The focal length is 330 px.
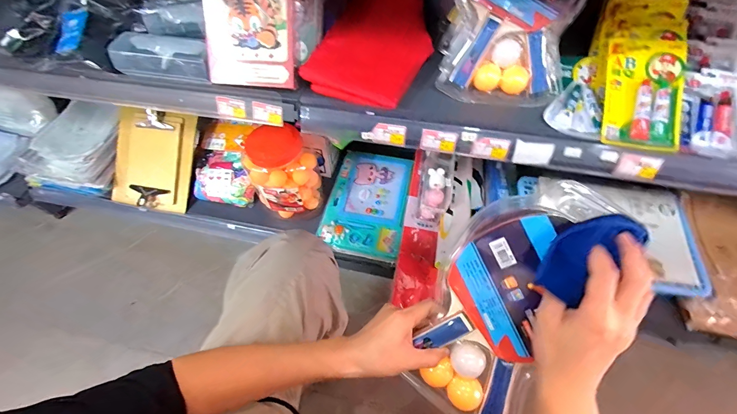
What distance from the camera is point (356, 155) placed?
98.1cm

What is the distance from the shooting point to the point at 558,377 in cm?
29.4

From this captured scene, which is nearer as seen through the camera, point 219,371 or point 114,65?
point 219,371

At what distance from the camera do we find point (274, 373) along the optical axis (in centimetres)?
37.5

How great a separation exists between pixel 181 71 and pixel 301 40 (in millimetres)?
202

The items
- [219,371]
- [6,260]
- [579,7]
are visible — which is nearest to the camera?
[219,371]

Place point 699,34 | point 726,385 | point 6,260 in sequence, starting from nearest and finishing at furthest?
1. point 699,34
2. point 726,385
3. point 6,260

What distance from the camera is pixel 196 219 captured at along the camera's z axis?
0.90 meters

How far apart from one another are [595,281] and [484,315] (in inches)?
4.77

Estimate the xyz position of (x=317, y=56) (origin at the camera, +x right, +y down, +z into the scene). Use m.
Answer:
(-0.082, -0.240, 0.530)

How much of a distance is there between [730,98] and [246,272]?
729 millimetres

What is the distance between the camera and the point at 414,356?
0.37 meters

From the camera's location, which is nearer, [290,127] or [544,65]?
[544,65]

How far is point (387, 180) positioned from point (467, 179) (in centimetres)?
21.2

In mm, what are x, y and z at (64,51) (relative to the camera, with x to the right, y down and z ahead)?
(-525, -269, 573)

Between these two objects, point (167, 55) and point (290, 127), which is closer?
point (167, 55)

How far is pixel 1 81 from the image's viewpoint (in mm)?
624

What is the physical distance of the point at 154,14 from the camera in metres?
0.56

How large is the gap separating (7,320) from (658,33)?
5.831ft

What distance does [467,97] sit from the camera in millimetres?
522

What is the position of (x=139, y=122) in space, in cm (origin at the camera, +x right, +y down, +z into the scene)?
(-59.6, -21.9, 86.5)

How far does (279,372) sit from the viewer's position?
37.6cm

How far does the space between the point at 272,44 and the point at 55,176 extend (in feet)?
2.77
